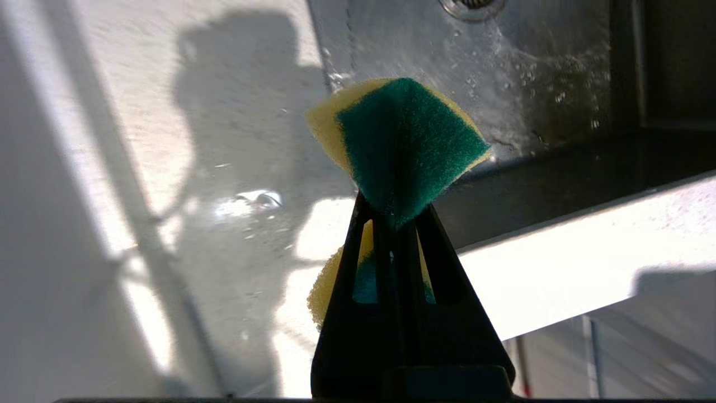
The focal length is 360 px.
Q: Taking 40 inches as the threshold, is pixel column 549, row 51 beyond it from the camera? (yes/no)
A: No
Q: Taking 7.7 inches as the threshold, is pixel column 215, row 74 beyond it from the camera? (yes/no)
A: Yes
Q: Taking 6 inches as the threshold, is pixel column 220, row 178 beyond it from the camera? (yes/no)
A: Yes
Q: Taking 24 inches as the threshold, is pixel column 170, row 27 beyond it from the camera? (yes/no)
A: No
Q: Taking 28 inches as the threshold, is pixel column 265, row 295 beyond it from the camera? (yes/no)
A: No
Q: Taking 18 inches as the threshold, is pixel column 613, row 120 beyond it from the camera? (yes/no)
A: Yes
